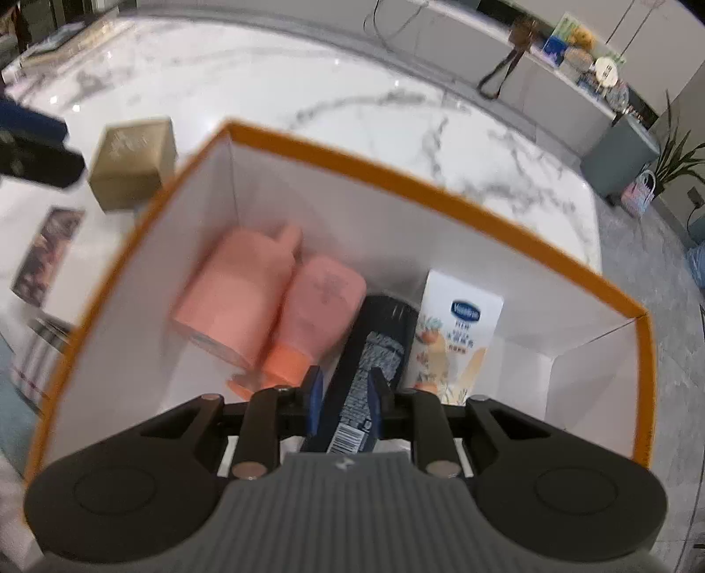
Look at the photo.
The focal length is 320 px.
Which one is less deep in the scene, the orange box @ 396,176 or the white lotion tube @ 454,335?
The orange box, by the look of it.
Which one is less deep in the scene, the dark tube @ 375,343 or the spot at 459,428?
The spot at 459,428, by the look of it.
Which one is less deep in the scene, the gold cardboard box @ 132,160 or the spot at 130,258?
The spot at 130,258, by the look of it.
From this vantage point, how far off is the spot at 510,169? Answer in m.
It's roughly 0.371 m from the lens.
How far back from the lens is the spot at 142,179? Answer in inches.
7.3 in or so.
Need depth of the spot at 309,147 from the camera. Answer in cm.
Around 15.2 cm.
